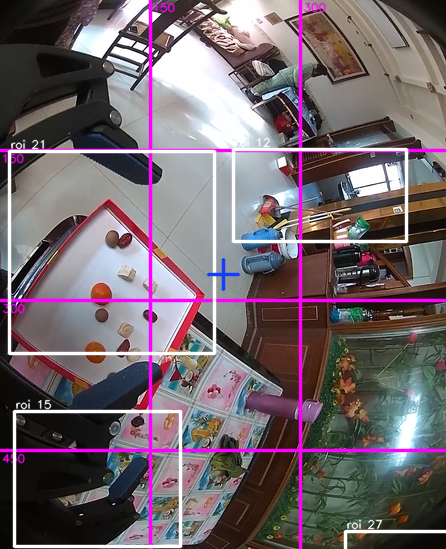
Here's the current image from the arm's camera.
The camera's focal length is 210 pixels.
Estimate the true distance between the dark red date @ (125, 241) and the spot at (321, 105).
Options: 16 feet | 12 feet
16 feet
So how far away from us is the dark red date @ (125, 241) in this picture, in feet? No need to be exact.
1 foot
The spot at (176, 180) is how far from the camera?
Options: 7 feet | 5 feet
5 feet
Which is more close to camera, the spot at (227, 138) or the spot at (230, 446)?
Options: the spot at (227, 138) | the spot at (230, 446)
the spot at (230, 446)
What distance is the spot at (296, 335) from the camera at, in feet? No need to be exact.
5 feet
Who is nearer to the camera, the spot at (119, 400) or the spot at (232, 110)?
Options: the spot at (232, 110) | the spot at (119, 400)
the spot at (119, 400)
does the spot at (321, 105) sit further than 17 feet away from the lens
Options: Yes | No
No
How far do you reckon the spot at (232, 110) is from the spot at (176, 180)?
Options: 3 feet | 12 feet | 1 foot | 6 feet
6 feet
